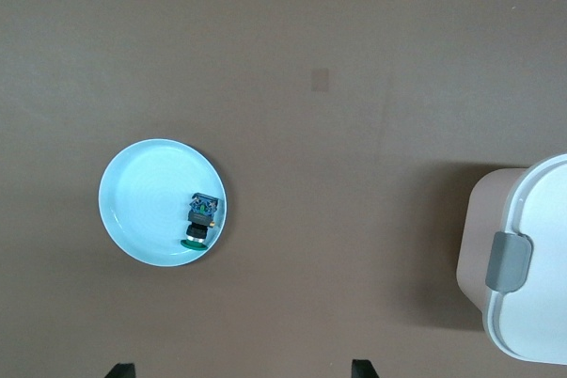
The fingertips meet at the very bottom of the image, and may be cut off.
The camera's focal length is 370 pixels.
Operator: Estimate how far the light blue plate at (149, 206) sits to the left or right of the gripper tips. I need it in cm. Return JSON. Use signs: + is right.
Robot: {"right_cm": -16.8}
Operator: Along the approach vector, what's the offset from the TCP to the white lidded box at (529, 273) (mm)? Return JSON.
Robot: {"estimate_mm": 227}
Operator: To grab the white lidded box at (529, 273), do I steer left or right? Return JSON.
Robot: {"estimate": "right"}
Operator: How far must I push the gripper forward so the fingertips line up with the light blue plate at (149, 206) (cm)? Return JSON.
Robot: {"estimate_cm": 38.1}
